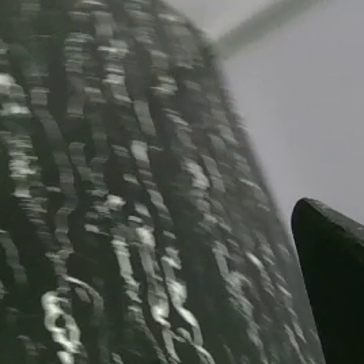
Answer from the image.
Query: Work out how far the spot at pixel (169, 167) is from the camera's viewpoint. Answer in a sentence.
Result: In camera coordinates, the spot at pixel (169, 167) has a depth of 63.0 centimeters.
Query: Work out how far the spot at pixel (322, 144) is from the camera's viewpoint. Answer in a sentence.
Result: In camera coordinates, the spot at pixel (322, 144) has a depth of 94.2 centimeters.
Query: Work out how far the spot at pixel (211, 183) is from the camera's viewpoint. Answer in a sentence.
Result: In camera coordinates, the spot at pixel (211, 183) has a depth of 71.7 centimeters.
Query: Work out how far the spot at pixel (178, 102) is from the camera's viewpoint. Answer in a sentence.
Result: In camera coordinates, the spot at pixel (178, 102) has a depth of 74.9 centimeters.
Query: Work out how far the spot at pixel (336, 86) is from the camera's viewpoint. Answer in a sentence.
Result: In camera coordinates, the spot at pixel (336, 86) has a depth of 94.4 centimeters.
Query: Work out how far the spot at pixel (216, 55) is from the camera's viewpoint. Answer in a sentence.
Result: In camera coordinates, the spot at pixel (216, 55) has a depth of 104.6 centimeters.
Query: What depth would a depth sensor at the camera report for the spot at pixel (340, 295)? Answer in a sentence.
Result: The spot at pixel (340, 295) lies at roughly 12.0 centimeters from the camera.
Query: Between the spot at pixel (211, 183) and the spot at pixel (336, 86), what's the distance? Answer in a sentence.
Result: The spot at pixel (336, 86) lies at a distance from the spot at pixel (211, 183) of about 36.9 centimeters.
